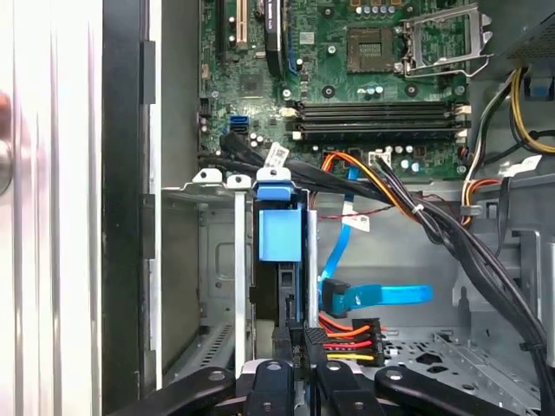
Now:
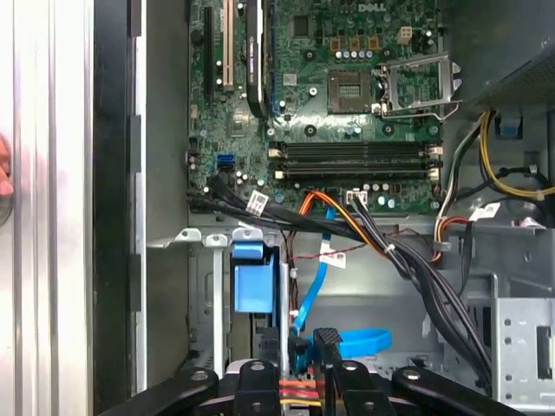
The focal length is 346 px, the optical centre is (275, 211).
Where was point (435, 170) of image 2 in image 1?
[463, 130]
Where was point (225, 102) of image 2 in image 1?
[238, 62]
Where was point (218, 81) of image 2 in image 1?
[231, 38]
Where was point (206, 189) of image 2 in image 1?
[218, 152]
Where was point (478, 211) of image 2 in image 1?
[514, 167]
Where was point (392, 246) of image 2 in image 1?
[420, 206]
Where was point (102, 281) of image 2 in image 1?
[112, 223]
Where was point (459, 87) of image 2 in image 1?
[489, 40]
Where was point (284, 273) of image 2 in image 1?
[312, 220]
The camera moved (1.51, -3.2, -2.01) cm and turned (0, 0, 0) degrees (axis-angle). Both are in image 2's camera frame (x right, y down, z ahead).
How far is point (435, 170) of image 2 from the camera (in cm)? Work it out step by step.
Match in image 1: (463, 130)
Lens distortion: small
With the camera's turn undone = (463, 130) rotated by (0, 0, 0) degrees = (463, 130)
Parallax in y = 130 - 170 = -40 px
Pixels from centre = 130 - 211 = -81 px
Depth = (focal length * move down - pixels from centre * move ahead) / parallax = (346 * (-3.2) - (-81) * (-2.01)) / (-40) = (-1107.2 - 162.81) / (-40) = -1270.01 / (-40) = 31.8 cm
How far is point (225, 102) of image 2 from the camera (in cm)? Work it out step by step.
Match in image 1: (238, 62)
Lens distortion: small
With the camera's turn undone = (238, 62) rotated by (0, 0, 0) degrees = (238, 62)
Parallax in y = 62 - 102 = -40 px
Pixels from centre = 62 - 211 = -149 px
Depth = (focal length * move down - pixels from centre * move ahead) / parallax = (346 * (-3.2) - (-149) * (-2.01)) / (-40) = (-1107.2 - 299.49) / (-40) = -1406.69 / (-40) = 35.2 cm
